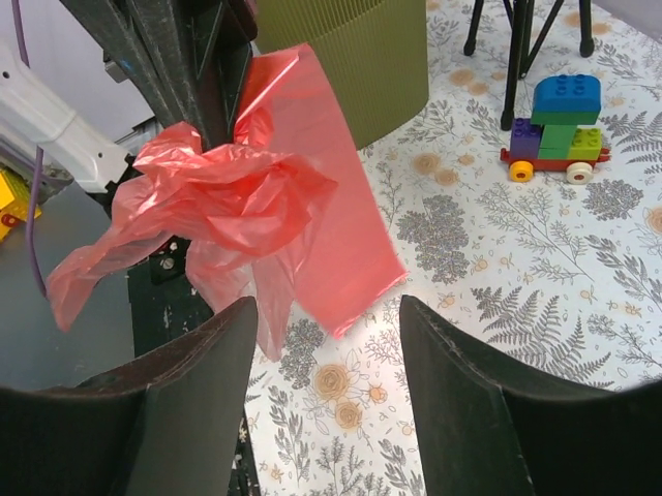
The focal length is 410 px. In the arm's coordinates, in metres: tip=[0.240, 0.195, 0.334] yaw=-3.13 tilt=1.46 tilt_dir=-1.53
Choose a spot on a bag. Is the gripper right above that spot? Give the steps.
Bag: at (238, 208)
Where the gripper would land: (417, 439)
Gap right in the picture ≈ -0.015 m
Gap up in the picture ≈ 0.012 m
Picture right, in the arm's axes = (cos(yaw), sin(yaw)) = (cos(-3.13), sin(-3.13)) = (-1.000, -0.012)
Picture up, in the arm's axes = (-sin(yaw), cos(yaw)) = (0.012, -1.000)
Move = gap right × picture right + gap up × picture up = -0.015 × (-1.000, -0.012) + 0.012 × (0.012, -1.000) = (0.015, -0.012) m
New position = tip + move = (0.240, 0.195) + (0.015, -0.012) = (0.255, 0.183) m
Length of the move = √(0.015² + (-0.012)²) = 0.019 m
Lined up (within 0.02 m)? 0.019 < 0.02, so yes
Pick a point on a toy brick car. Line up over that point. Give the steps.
Toy brick car: at (553, 129)
Where the gripper would land: (417, 439)
Gap right in the picture ≈ 0.193 m
Gap up in the picture ≈ 0.295 m
Picture right, in the arm's axes = (cos(yaw), sin(yaw)) = (cos(-3.13), sin(-3.13)) = (-1.000, -0.012)
Picture up, in the arm's axes = (-sin(yaw), cos(yaw)) = (0.012, -1.000)
Move = gap right × picture right + gap up × picture up = 0.193 × (-1.000, -0.012) + 0.295 × (0.012, -1.000) = (-0.189, -0.297) m
New position = tip + move = (0.240, 0.195) + (-0.189, -0.297) = (0.051, -0.102) m
Length of the move = √((-0.189)² + (-0.297)²) = 0.352 m
Lined up before the move (within 0.02 m)? 0.352 ≥ 0.02, so no
